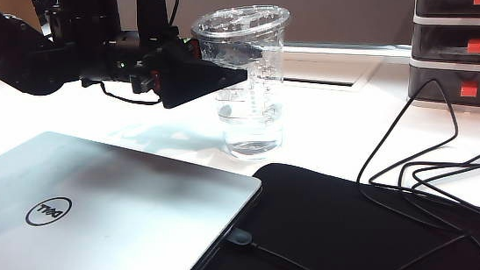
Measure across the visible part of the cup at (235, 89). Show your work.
Actual span ≈ 15.3 cm
Edge pixels: (232, 154), (241, 7)
Span in the image = √((241 - 232)² + (154 - 7)²) = 147 px
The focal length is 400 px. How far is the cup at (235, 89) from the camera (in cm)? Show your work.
Depth = focal length × actual span / span in the image = 400 × 15.3 / 147 = 41.6 cm
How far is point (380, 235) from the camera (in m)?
0.30
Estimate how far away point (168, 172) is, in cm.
39.1
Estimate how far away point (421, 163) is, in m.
0.38
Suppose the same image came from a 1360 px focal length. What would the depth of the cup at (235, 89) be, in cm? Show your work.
Depth = focal length × actual span / span in the image = 1360 × 15.3 / 147 = 141.6 cm
